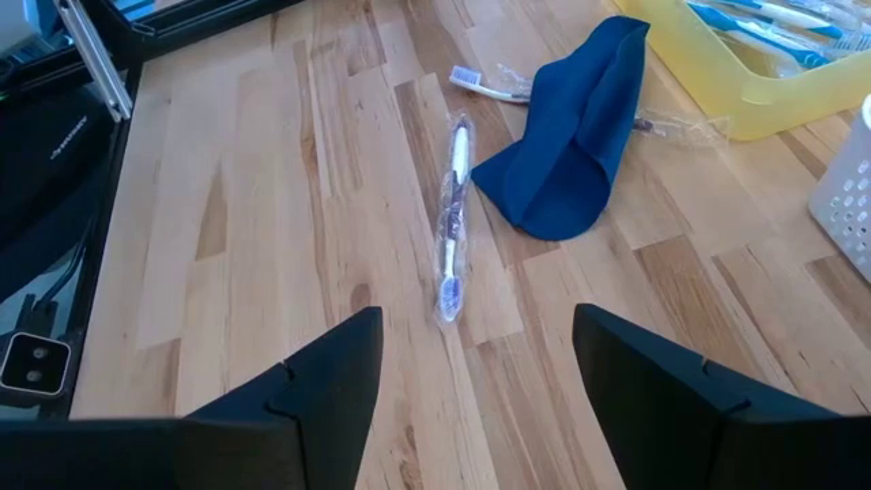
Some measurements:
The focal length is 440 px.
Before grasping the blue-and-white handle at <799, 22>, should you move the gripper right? Yes.
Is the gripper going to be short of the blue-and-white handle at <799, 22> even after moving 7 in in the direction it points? Yes.
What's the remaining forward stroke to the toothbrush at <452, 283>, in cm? 18.8 cm.
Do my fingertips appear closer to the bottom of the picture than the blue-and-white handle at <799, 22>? Yes.
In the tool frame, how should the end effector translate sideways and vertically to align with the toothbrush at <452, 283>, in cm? 0.5 cm to the left; 8.0 cm down.
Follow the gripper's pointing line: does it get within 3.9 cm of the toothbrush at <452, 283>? No.
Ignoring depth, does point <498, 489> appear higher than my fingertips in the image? No.
